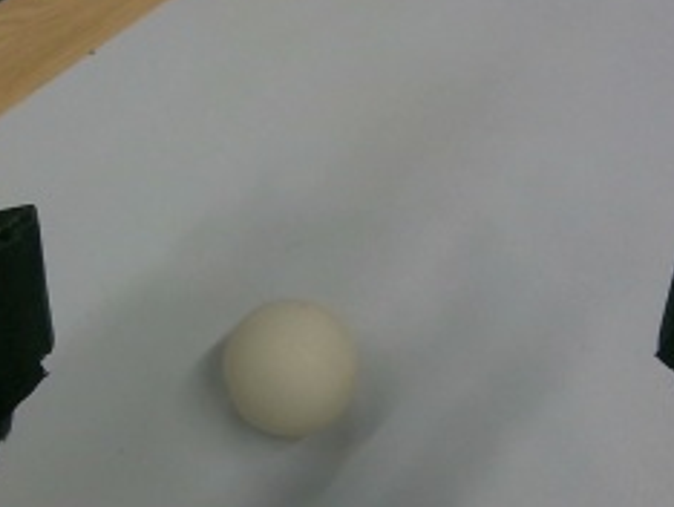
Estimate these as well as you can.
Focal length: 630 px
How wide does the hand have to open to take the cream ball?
4.2 centimetres.

